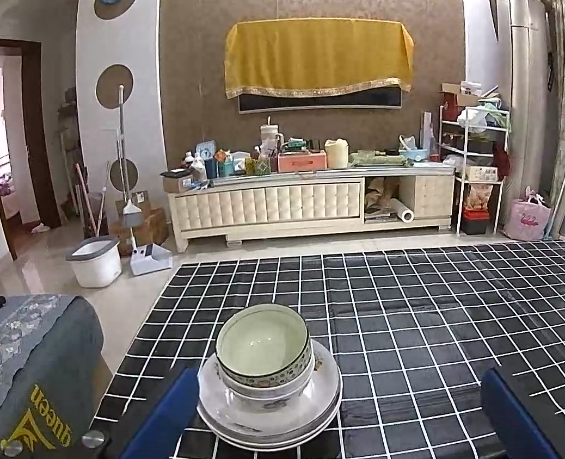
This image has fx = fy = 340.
### is pixel x=503, y=130 behind the tabletop at x=442, y=339 depth-wise
yep

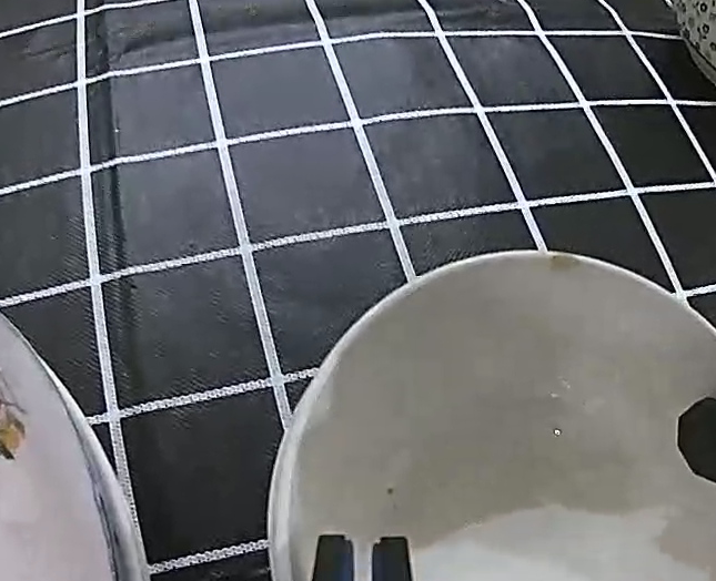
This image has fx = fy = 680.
### is pixel x=626, y=176 behind the white bowl at x=530, y=497 depth-wise
yep

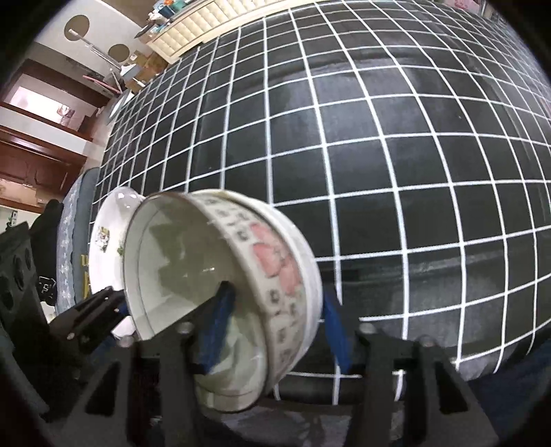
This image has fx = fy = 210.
### is pixel x=456, y=267 behind the checked cloth at x=378, y=137 depth-wise
nope

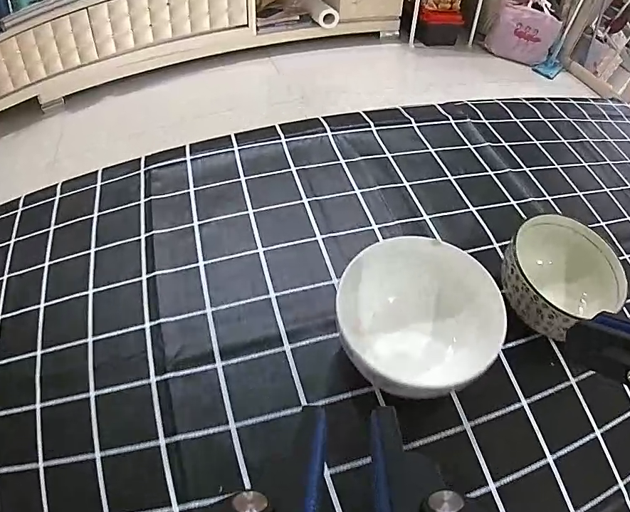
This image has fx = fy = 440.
### is pixel x=455, y=0 behind pixel x=1, y=494 depth-wise
yep

